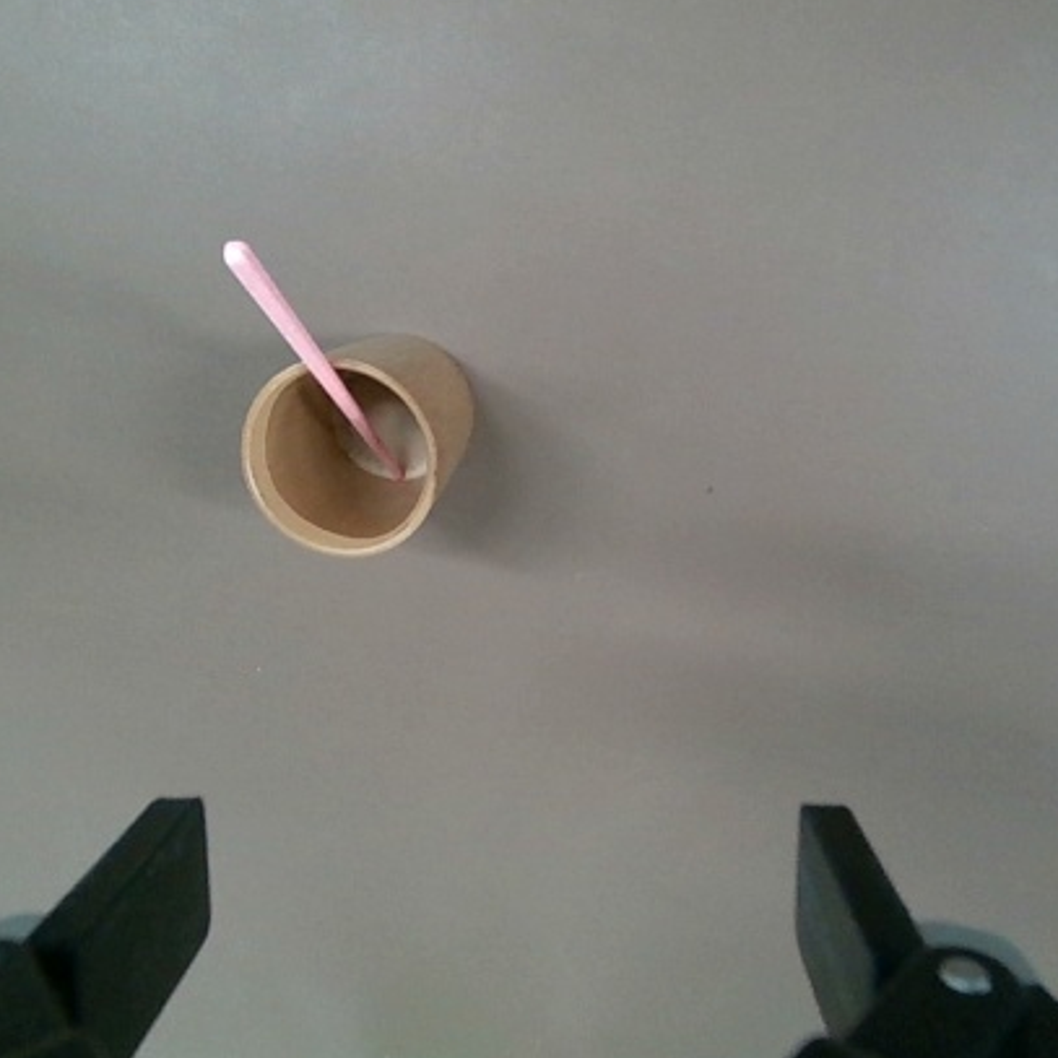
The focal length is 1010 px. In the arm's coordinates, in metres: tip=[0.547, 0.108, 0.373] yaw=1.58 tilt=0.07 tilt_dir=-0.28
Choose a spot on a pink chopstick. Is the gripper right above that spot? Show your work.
Pink chopstick: at (250, 274)
Spot straight below the gripper: (563, 449)
Offset right in the picture: about -0.090 m
Offset up in the picture: about 0.092 m
Picture right, in the arm's axes = (cos(yaw), sin(yaw)) = (cos(1.58), sin(1.58)) = (-0.009, 1.000)
Picture up, in the arm's axes = (-sin(yaw), cos(yaw)) = (-1.000, -0.009)
Move = offset right * picture right + offset up * picture up = -0.090 * (-0.009, 1.000) + 0.092 * (-1.000, -0.009) = (-0.091, -0.091) m
Goal = tip + move = (0.547, 0.108) + (-0.091, -0.091) = (0.456, 0.017) m
Distance to move = sqrt((-0.091)^2 + (-0.091)^2) = 0.129 m
Lined up (within 0.02 m)? 0.129 >= 0.02, so no
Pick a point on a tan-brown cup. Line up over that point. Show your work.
Tan-brown cup: at (315, 490)
Spot straight below the gripper: (563, 449)
Offset right in the picture: about -0.110 m
Offset up in the picture: about -0.004 m
Picture right, in the arm's axes = (cos(yaw), sin(yaw)) = (cos(1.58), sin(1.58)) = (-0.009, 1.000)
Picture up, in the arm's axes = (-sin(yaw), cos(yaw)) = (-1.000, -0.009)
Move = offset right * picture right + offset up * picture up = -0.110 * (-0.009, 1.000) + (-0.004) * (-1.000, -0.009) = (0.005, -0.110) m
Goal = tip + move = (0.547, 0.108) + (0.005, -0.110) = (0.552, -0.002) m
Distance to move = sqrt(0.005^2 + (-0.110)^2) = 0.110 m
Lined up already (within 0.02 m)? 0.110 >= 0.02, so no
